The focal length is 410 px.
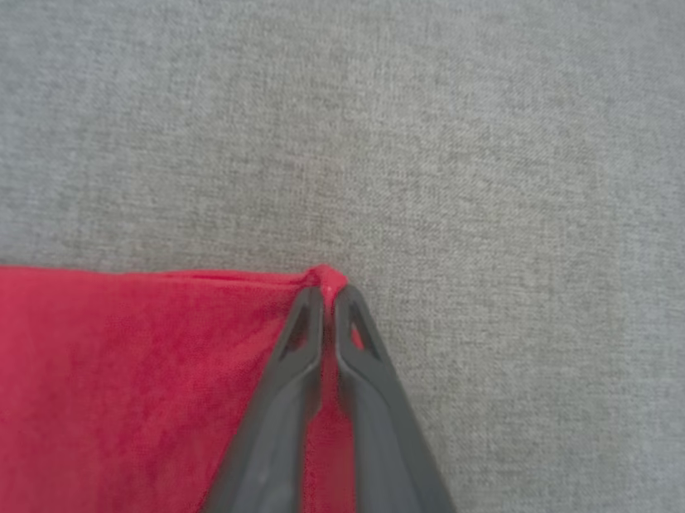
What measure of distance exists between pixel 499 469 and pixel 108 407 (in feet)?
0.310

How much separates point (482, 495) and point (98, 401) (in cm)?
9.4

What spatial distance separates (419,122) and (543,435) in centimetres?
9.1

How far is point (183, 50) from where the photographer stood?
4.16 inches

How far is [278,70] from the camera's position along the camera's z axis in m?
0.109

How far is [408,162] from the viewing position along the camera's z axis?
4.35 inches

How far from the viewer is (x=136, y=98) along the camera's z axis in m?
0.101

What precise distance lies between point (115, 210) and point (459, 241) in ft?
0.279

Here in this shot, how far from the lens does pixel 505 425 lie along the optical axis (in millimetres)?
101

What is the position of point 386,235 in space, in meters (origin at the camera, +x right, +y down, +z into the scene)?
(0.011, -0.006, 0.105)

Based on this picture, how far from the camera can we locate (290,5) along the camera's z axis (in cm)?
11.5

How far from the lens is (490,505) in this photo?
9.7 centimetres

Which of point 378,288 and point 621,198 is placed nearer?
point 378,288

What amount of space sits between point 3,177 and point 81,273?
0.029m

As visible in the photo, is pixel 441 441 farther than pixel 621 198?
No

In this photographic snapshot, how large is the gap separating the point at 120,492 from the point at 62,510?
1.2 centimetres

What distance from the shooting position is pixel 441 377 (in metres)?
0.101

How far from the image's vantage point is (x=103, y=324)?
87mm

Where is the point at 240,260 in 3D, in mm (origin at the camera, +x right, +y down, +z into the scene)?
(-24, 1, 97)

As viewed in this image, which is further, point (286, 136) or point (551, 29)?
point (551, 29)

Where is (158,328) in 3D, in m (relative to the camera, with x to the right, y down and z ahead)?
(-0.041, 0.016, 0.090)
